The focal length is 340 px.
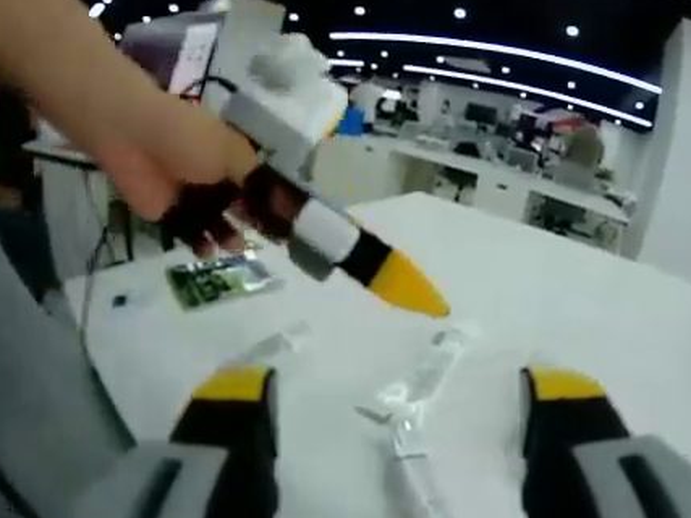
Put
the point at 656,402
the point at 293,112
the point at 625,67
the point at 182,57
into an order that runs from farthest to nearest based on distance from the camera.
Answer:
the point at 625,67 > the point at 182,57 > the point at 656,402 > the point at 293,112

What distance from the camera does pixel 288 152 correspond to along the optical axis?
0.639 ft

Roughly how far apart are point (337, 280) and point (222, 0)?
4771mm

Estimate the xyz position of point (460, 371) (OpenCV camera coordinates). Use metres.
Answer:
(0.128, 0.134, 0.363)

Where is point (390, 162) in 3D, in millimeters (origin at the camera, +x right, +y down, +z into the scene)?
(376, -817, 2778)

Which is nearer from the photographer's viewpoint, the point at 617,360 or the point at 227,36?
the point at 617,360

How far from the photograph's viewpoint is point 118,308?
363 mm

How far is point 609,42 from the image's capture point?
8.409 feet

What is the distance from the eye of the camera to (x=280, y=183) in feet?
0.61

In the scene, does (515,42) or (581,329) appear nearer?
(581,329)

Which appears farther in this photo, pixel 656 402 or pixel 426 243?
pixel 426 243

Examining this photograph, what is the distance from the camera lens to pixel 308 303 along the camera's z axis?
46.4cm

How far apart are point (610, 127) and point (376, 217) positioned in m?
5.38

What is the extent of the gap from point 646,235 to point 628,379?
2354mm

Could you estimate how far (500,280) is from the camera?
599 millimetres

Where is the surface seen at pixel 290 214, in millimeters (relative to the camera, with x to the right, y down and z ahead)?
(-31, -25, 189)

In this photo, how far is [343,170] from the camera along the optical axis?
2992mm

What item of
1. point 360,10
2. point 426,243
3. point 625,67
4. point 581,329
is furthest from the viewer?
point 360,10

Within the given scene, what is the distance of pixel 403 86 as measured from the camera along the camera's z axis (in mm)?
4971

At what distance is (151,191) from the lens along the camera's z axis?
172mm

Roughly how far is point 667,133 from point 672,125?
0.370 ft

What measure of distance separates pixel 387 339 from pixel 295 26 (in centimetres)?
576.5

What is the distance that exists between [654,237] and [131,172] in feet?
9.39
